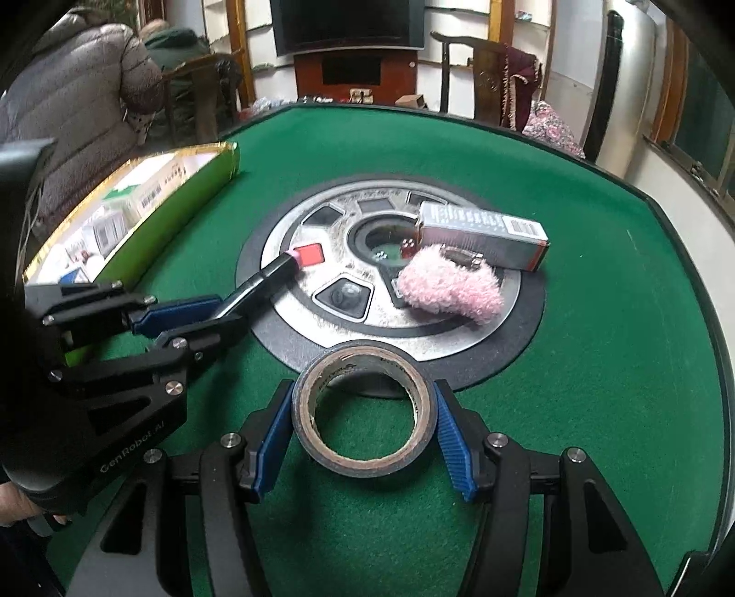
I wonder if the point at column 576, row 244 is further away from the camera than the point at column 381, row 293. Answer: yes
Which is farther away in this picture, the point at column 289, row 498 or the point at column 274, row 260? Tell me briefly. Answer: Probably the point at column 274, row 260.
How far is the point at column 304, row 509 from me, looking through this camera? No need to be exact. Tell me briefly. Answer: 0.10m, roughly.
Determine whether the point at column 467, row 213 is located at a distance greater than 0.092m from the camera. Answer: yes
How much is the distance from the point at column 381, row 293 to the point at column 274, row 260? No need to be exact. Tell me briefly. Answer: About 0.07m apart.
